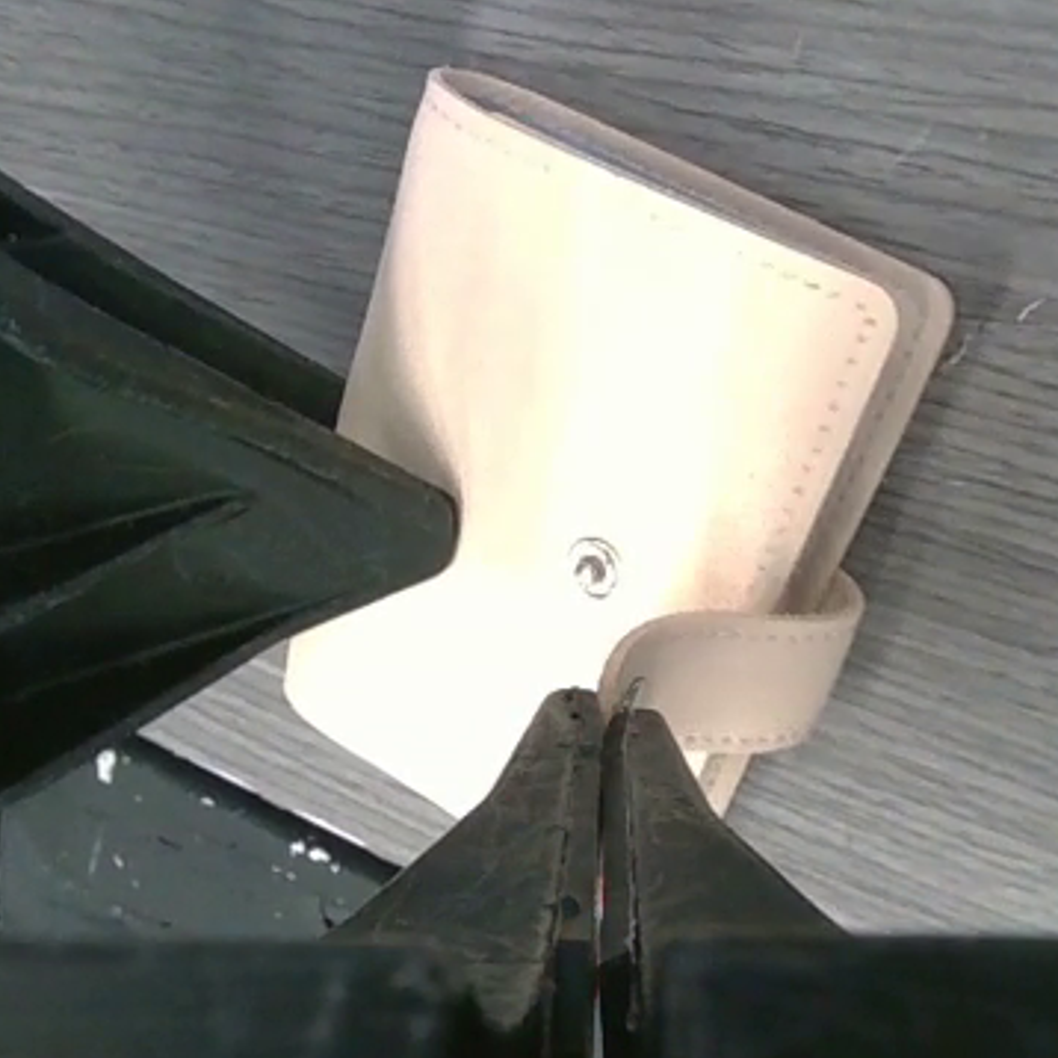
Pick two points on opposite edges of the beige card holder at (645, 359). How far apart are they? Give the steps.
Physical size ≈ 7.5 cm
Edges: (345, 406), (841, 561)
Size in pixels = √((841 - 345)² + (561 - 406)²) = 520 px
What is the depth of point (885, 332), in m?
0.148
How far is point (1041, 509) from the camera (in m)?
0.163
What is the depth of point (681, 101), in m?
0.169
